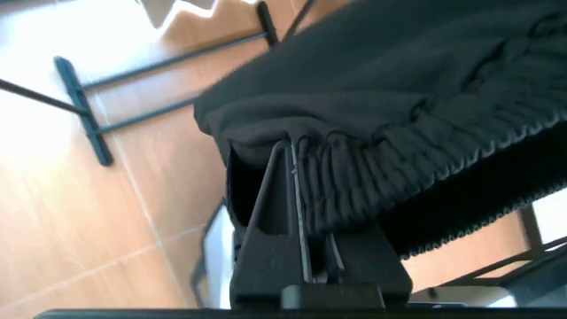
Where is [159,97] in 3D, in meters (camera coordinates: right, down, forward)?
(-0.472, -0.240, 1.130)

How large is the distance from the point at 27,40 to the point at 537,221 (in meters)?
2.297

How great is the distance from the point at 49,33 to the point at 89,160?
1.553 ft

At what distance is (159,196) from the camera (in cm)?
113.7

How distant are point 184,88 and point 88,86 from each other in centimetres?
34.0

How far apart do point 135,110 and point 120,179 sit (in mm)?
272

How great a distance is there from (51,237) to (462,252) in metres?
1.806

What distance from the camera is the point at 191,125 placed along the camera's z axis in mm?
1157

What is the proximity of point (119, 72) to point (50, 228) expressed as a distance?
62.8 cm

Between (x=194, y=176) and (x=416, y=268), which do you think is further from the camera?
(x=416, y=268)

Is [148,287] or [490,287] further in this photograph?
[148,287]

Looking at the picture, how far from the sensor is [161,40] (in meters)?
1.122

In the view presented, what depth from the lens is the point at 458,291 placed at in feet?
1.192

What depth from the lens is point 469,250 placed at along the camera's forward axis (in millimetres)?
1455

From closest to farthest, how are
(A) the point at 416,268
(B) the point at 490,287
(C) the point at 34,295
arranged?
1. (B) the point at 490,287
2. (C) the point at 34,295
3. (A) the point at 416,268

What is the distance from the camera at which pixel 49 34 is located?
1.032 meters

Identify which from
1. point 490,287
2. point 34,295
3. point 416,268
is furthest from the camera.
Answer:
point 416,268

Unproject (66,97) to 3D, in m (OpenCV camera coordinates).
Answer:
(-0.783, -0.224, 1.050)

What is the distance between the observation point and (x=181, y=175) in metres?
1.156

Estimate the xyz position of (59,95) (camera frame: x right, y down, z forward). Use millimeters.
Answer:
(-802, -232, 1044)

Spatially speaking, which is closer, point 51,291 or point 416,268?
point 51,291

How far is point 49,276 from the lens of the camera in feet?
3.458

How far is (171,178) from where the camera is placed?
1.147 metres
